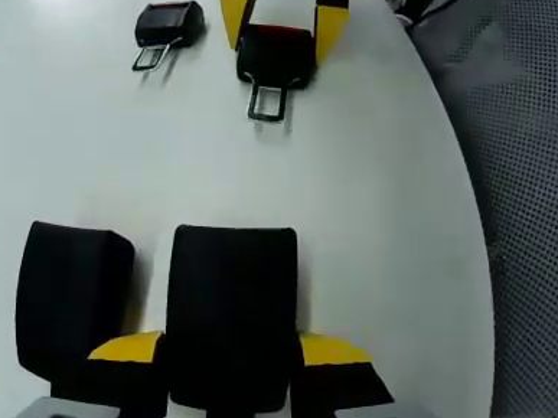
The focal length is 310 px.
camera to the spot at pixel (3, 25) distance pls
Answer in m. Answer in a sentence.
The spot at pixel (3, 25) sits 0.244 metres from the camera.

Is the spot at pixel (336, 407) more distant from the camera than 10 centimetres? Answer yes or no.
No

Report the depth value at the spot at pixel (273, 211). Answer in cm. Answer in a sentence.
The distance between the lens and the spot at pixel (273, 211) is 16.4 centimetres.

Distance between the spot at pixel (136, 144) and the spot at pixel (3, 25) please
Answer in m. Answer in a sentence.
The direct distance between the spot at pixel (136, 144) and the spot at pixel (3, 25) works out to 0.380 metres.

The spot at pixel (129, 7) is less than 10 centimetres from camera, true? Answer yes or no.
No

